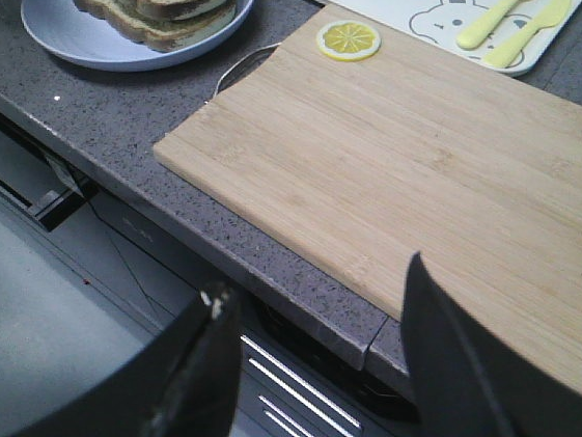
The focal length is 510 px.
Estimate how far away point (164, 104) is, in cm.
44.5
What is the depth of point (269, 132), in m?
0.399
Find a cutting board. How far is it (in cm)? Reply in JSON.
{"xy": [399, 152], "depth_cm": 38.6}
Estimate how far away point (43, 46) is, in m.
0.445
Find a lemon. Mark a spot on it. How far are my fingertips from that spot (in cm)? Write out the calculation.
Where the fingertips would meet: at (321, 316), depth ≈ 11.7 cm
Lemon: at (344, 39), depth ≈ 46.3 cm
Forward = object depth - fingertip depth = 46.3 - 11.7 = 34.6 cm
Right of the fingertips ≈ 3.0 cm
Down from the fingertips ≈ -15.5 cm
Total distance = √(forward² + right² + down²) = √(34.6² + 3.0² + (-15.5)²) = 38.0 cm
